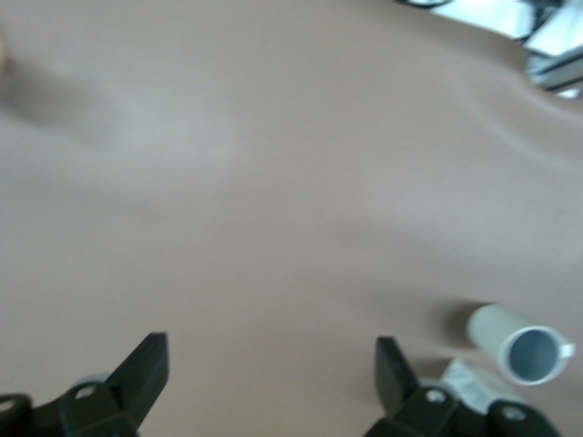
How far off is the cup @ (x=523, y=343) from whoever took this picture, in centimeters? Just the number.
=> 52.4
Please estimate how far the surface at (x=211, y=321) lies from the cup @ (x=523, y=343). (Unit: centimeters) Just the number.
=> 47.3
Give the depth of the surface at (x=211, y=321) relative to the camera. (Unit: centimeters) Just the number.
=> 54.5
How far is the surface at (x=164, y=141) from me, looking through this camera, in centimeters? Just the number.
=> 51.2
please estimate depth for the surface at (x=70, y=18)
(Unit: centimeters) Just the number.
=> 49.0
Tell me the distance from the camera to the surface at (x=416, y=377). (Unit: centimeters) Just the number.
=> 11.8
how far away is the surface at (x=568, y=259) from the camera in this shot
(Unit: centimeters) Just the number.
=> 54.8
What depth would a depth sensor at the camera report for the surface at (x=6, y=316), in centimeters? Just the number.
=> 53.6
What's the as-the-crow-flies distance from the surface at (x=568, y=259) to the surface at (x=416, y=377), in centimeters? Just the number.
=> 57.8
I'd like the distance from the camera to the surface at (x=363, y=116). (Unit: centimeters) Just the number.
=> 51.4
